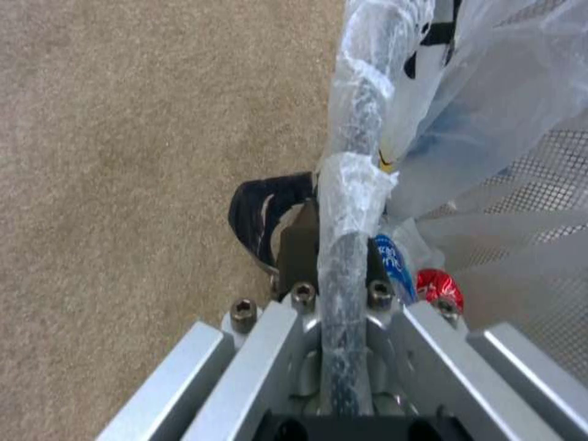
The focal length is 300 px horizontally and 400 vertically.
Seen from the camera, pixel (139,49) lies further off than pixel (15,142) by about 0.051 m.
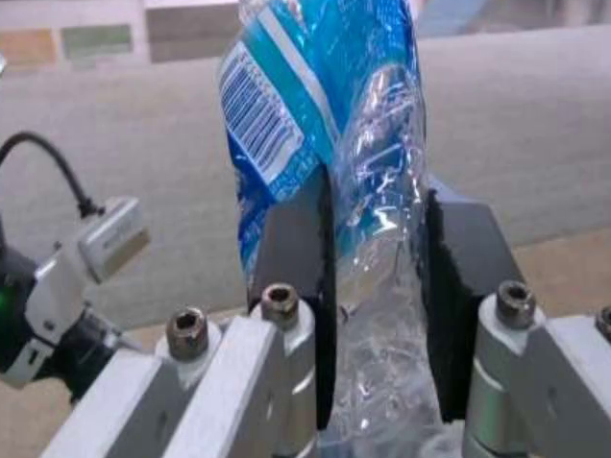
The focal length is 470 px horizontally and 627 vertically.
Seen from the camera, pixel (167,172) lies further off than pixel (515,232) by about 0.389 m.
